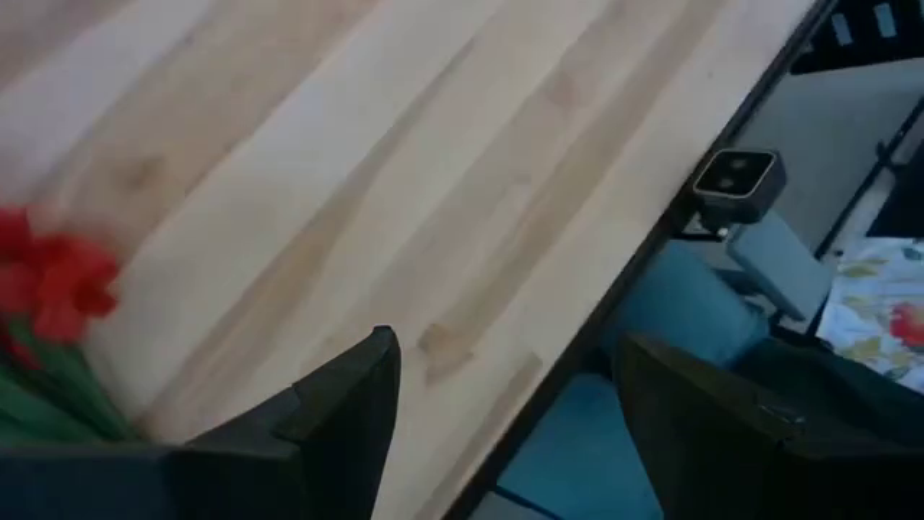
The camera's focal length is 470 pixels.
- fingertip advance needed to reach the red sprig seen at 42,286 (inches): 2.5
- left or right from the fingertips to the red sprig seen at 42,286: left
